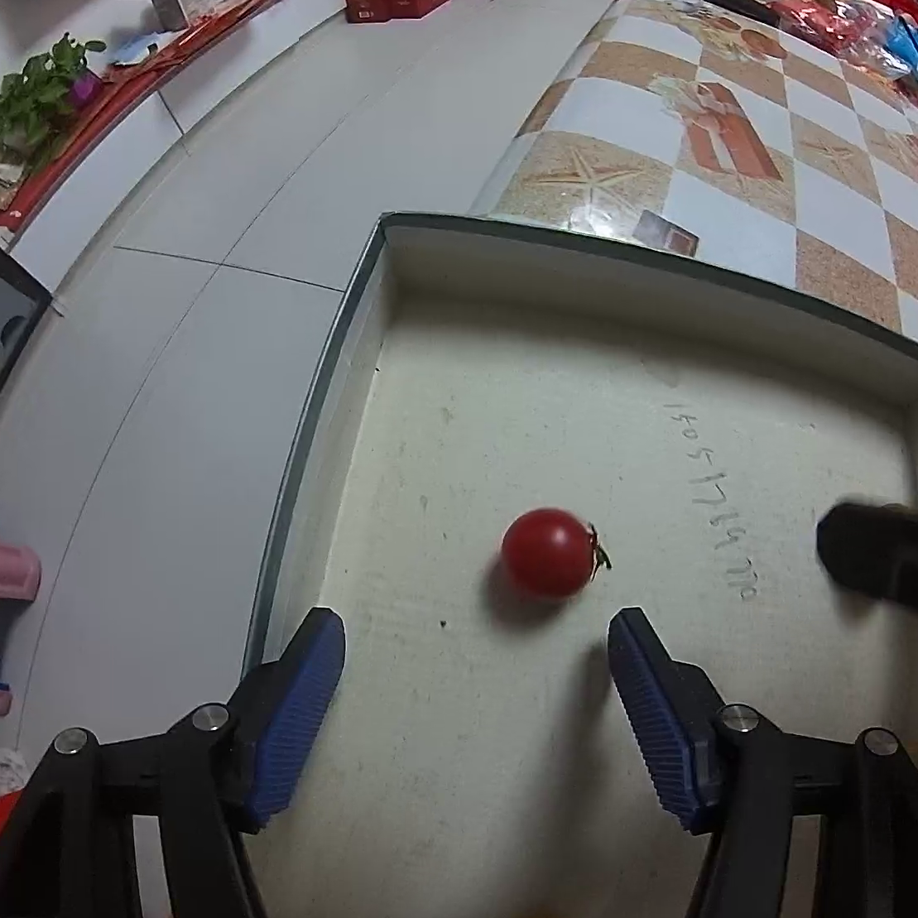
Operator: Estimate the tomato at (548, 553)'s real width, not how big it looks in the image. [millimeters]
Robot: Roughly 25 millimeters
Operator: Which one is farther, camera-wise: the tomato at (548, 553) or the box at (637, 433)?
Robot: The box
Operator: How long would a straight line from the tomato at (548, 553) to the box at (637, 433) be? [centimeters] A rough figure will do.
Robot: Roughly 5 centimeters
